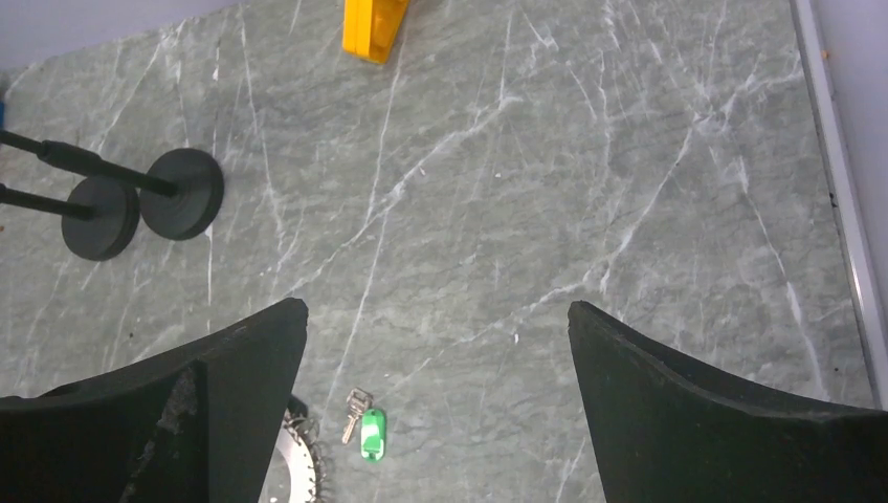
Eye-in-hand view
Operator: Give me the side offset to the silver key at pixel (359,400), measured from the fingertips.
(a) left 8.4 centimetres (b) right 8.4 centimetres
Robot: (a)
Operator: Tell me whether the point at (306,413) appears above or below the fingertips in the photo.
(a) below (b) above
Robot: (a)
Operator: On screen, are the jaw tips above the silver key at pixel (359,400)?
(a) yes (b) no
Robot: (a)
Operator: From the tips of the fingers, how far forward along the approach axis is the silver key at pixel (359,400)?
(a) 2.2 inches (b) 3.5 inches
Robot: (b)
